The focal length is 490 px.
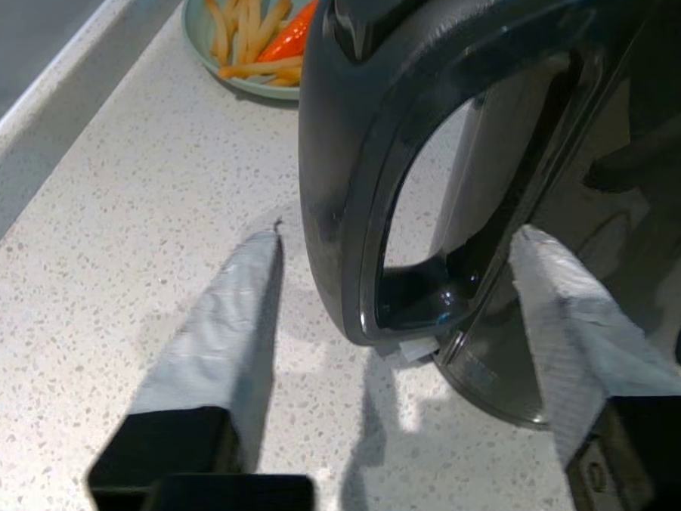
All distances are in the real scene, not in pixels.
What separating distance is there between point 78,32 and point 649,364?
435 millimetres

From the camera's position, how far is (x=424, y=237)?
32.8cm

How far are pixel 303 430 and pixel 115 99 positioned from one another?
0.310 meters

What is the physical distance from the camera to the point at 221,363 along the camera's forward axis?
0.297 ft

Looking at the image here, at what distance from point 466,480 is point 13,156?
35.3 centimetres

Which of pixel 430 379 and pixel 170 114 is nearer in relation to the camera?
pixel 430 379

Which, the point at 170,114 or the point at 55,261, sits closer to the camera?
the point at 55,261

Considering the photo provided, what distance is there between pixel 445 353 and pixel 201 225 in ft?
0.629

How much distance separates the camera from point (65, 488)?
262 mm

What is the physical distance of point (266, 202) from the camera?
1.152 feet

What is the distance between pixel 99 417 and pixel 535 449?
24.5cm

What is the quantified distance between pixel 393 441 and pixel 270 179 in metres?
0.200

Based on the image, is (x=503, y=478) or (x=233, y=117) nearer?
(x=503, y=478)

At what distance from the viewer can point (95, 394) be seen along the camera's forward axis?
0.288m

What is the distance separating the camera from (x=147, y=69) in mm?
425

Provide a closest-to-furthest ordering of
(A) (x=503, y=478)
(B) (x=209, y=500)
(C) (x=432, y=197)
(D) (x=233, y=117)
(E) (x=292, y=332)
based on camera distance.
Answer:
(B) (x=209, y=500) → (A) (x=503, y=478) → (E) (x=292, y=332) → (C) (x=432, y=197) → (D) (x=233, y=117)

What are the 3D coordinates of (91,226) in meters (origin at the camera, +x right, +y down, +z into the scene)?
(-0.174, -0.020, 0.348)

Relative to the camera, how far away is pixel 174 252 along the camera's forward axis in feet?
1.099

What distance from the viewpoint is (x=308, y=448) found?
10.48 inches

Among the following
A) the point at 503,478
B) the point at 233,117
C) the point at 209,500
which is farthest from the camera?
the point at 233,117

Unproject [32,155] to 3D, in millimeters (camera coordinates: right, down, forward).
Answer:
(-216, -70, 352)

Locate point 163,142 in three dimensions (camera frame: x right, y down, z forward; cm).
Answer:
(-13.5, -8.7, 38.4)

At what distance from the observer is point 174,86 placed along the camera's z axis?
41.3 cm
